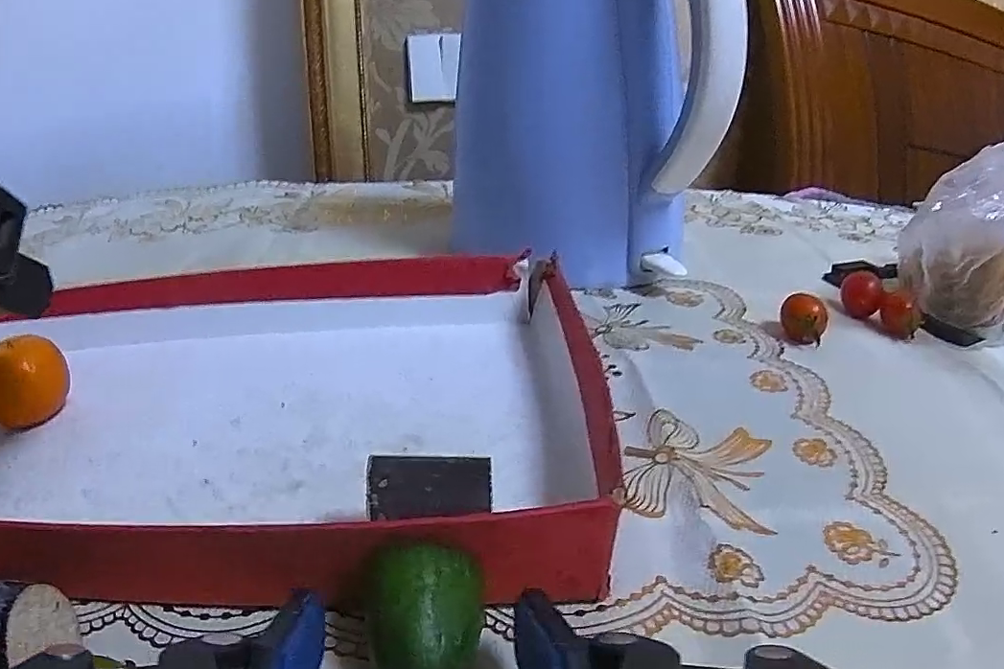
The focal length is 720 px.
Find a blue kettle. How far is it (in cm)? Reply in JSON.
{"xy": [583, 134], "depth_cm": 36.1}
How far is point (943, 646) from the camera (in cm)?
16.3
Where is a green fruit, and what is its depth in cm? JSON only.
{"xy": [424, 588], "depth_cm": 16.7}
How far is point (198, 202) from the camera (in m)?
0.640
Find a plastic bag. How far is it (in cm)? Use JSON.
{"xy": [983, 246], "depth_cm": 29.2}
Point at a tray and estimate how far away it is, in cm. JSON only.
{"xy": [199, 467], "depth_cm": 25.9}
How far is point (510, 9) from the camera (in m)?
0.344
